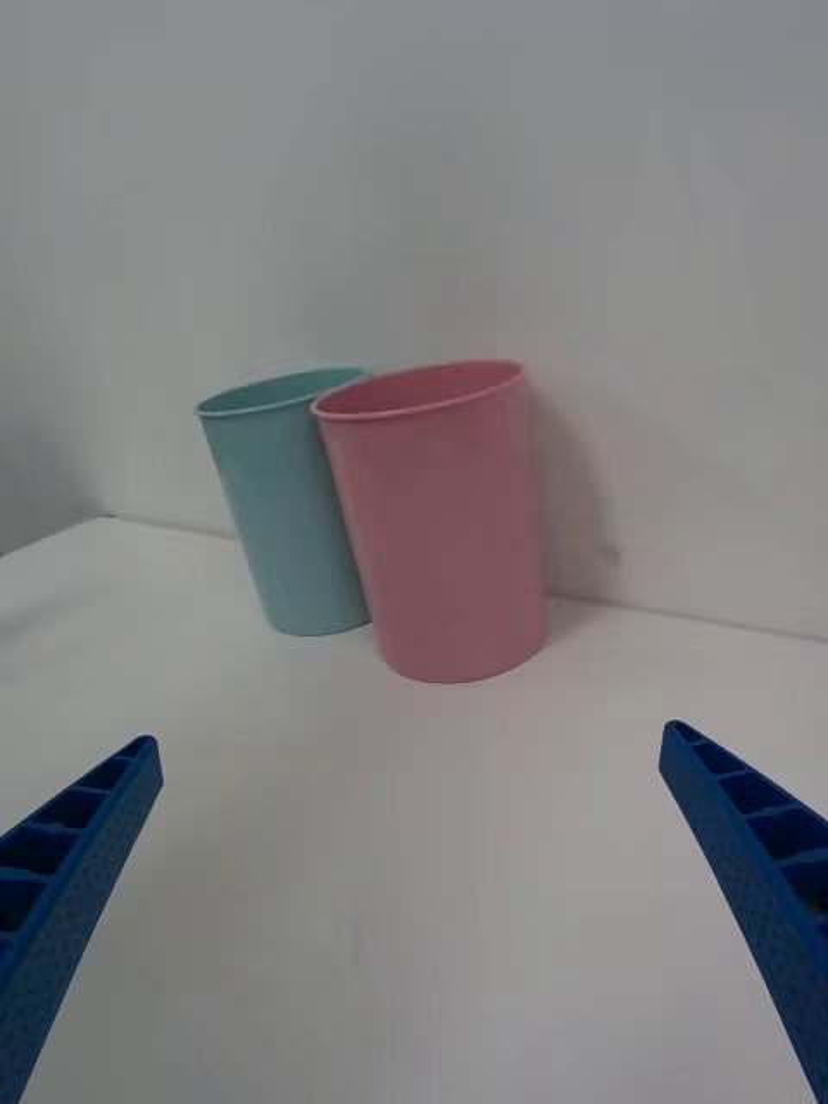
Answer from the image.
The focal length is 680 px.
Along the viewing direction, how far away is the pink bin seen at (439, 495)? 46.7 cm
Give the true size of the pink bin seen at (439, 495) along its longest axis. 26.7 cm
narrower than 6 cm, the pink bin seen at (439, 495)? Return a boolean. false
